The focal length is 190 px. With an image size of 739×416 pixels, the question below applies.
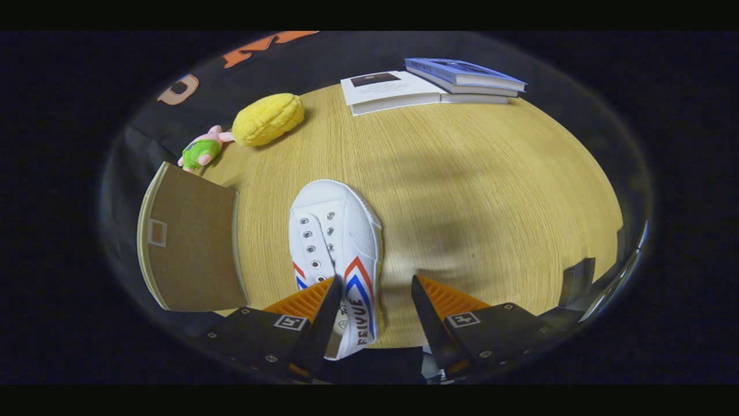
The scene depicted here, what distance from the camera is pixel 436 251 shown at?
0.178m

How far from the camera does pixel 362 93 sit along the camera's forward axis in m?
0.263

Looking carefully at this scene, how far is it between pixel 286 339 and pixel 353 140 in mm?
269

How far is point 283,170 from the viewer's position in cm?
26.9

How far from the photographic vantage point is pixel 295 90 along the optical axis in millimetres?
390

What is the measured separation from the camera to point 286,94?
0.230 metres

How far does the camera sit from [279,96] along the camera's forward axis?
224 millimetres

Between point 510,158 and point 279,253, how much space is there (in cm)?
33.6

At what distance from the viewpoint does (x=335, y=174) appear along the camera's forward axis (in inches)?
9.49

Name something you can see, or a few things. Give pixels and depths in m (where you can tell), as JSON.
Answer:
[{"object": "white canvas shoe", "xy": [337, 240]}, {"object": "wooden table", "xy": [462, 173], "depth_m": 0.203}, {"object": "yellow plush toy", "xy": [268, 119], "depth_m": 0.237}, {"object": "brown storage box", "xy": [190, 242]}]

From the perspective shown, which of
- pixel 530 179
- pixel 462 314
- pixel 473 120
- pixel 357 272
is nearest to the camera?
pixel 462 314

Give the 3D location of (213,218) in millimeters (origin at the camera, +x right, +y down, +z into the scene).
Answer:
(-244, 4, 209)

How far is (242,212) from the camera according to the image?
0.867 ft

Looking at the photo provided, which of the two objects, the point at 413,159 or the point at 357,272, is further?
the point at 413,159

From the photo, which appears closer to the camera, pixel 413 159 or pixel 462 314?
pixel 462 314

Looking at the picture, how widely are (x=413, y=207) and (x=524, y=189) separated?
14.8 centimetres

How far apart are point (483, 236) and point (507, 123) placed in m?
0.225

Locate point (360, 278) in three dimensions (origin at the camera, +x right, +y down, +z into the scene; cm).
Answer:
(-1.1, 5.8, 14.5)
